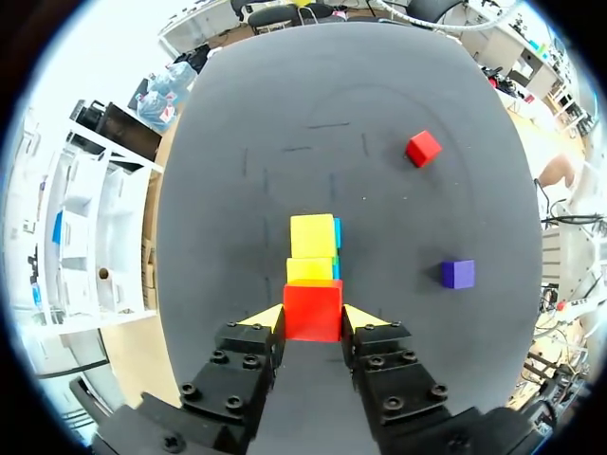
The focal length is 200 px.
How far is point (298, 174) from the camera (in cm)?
24.2
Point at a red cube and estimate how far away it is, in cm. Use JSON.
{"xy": [313, 309], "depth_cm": 9.8}
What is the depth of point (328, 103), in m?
0.249
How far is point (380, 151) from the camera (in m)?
0.230
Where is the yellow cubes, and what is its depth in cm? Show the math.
Position in the image: (312, 238)
Endpoints: (290, 236), (336, 236)
Apparent size = 336 − 290 = 46 px
Real size ≈ 3.2 cm
Depth = focal length × real size ÷ apparent size = 200 × 3.2 ÷ 46 = 13.9 cm
